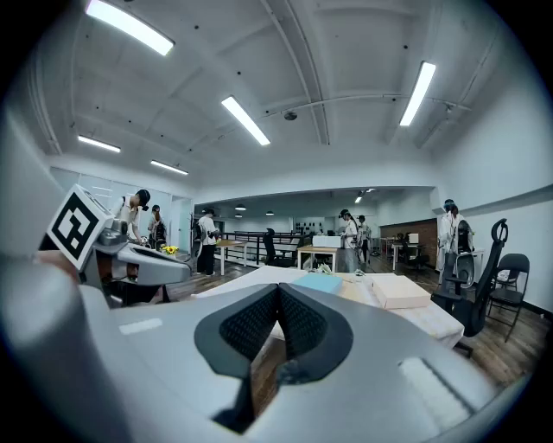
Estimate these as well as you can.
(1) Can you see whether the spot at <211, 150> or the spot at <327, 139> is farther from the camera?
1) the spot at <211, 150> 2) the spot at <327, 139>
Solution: 1
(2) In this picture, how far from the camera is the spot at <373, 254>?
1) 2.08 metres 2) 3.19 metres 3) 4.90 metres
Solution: 3
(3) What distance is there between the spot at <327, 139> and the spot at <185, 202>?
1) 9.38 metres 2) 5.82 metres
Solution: 2
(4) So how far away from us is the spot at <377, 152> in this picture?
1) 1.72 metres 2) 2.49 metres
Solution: 2
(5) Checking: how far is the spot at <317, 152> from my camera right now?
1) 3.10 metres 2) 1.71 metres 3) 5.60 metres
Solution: 1
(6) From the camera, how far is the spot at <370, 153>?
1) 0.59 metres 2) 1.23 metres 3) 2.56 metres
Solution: 3
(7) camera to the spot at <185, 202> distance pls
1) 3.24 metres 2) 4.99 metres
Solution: 2
